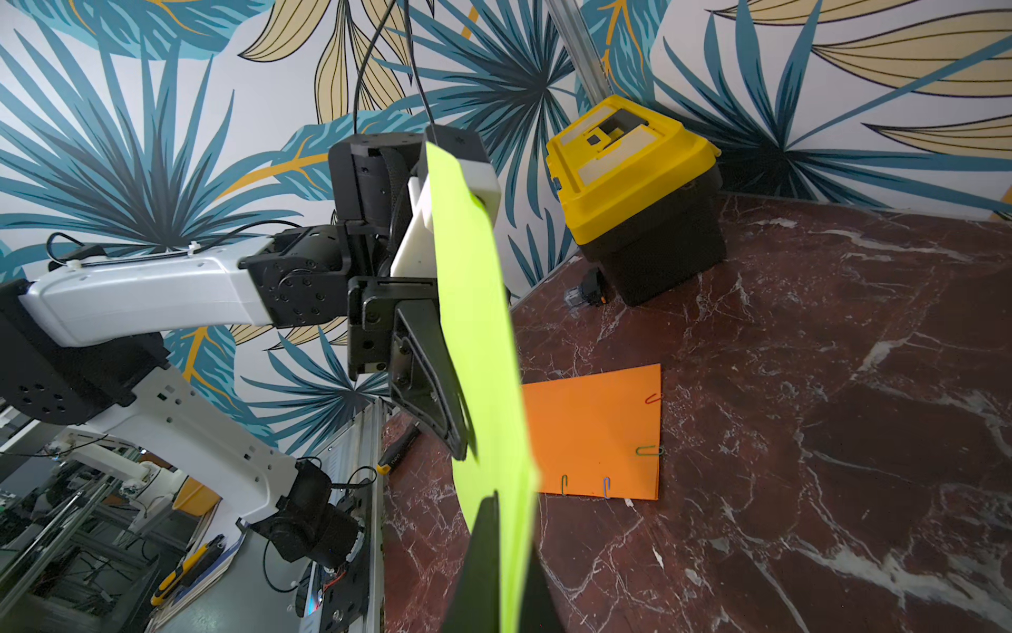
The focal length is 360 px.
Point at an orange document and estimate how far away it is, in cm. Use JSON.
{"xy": [592, 416], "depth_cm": 42.9}
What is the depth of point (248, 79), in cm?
54.7
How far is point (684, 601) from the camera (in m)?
0.271
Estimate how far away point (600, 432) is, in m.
0.408
